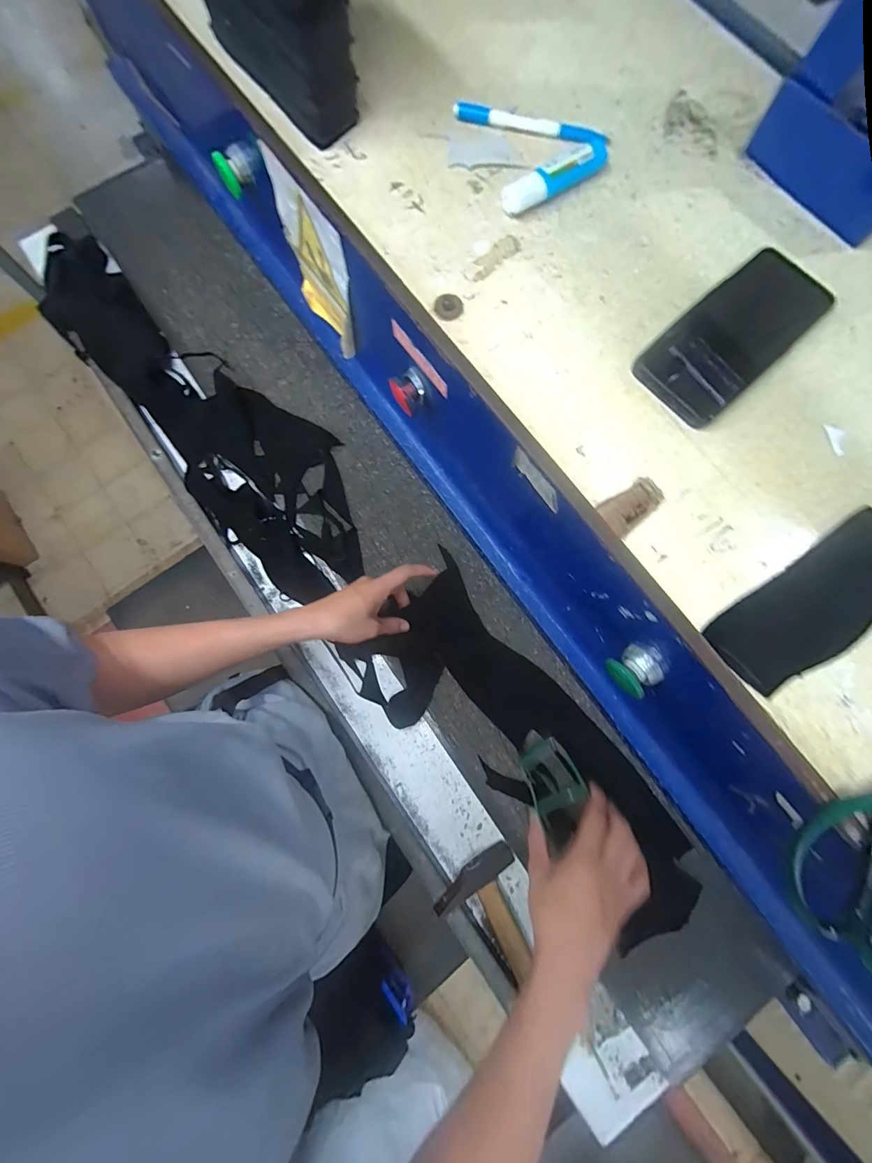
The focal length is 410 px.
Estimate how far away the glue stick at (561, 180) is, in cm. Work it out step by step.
Edges: (501, 207), (608, 149)
Actual size across the line of sight ≈ 10.3 cm
Size in the image = √((608 − 501)² + (207 − 149)²) = 122 px
Depth = focal length × actual size / size in the image = 410 × 10.3 / 122 = 34.6 cm
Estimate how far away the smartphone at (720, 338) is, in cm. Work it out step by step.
Edges: (660, 402), (802, 269)
Actual size across the line of sight ≈ 15.4 cm
Size in the image = √((802 − 660)² + (402 − 269)²) = 195 px
Depth = focal length × actual size / size in the image = 410 × 15.4 / 195 = 32.4 cm
